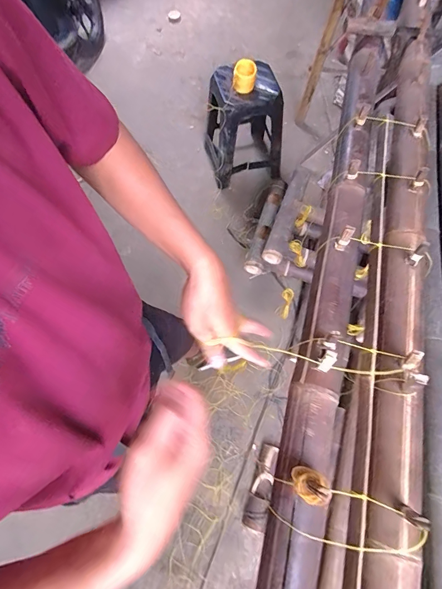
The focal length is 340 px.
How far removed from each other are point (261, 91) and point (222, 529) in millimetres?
1788

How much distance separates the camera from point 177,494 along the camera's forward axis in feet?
0.891

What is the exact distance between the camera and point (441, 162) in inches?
52.56

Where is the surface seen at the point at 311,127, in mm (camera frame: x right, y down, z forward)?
(545, -1008, 2032)

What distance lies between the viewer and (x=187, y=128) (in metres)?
2.089

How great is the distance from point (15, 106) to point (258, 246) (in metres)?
1.339

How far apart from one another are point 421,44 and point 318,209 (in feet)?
2.402

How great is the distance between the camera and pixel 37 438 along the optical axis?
0.914 feet

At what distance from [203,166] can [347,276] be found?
58.01 inches

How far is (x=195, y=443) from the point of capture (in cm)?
28.7

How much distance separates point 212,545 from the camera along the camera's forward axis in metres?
1.188

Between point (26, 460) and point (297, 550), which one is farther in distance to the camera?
point (297, 550)

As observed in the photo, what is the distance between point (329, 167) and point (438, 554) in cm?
174.2

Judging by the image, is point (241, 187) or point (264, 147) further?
point (264, 147)

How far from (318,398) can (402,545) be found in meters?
0.187

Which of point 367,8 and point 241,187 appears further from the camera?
point 241,187

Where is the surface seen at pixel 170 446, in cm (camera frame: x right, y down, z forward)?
(-4.3, 12.7, 28.2)

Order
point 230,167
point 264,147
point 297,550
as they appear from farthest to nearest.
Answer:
1. point 264,147
2. point 230,167
3. point 297,550

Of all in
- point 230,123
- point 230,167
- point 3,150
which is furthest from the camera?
point 230,167

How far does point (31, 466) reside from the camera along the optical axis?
0.293 m

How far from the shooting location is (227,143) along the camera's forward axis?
5.539 feet

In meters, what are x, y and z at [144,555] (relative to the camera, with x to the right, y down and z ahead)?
(-0.059, 0.201, 0.261)

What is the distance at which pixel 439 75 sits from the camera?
154.3 cm
